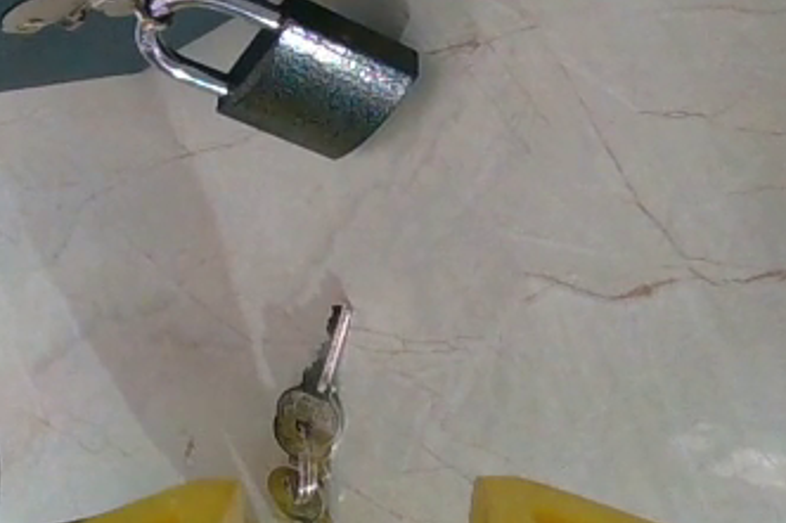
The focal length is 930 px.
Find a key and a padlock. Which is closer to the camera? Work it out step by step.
Key: pixel (306, 509), depth ≈ 23.3 cm
Padlock: pixel (316, 79), depth ≈ 17.4 cm
Comparison: 17.4 < 23.3
Closer: padlock
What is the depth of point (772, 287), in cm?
14.4
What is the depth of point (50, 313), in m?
0.317
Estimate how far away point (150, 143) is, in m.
0.255
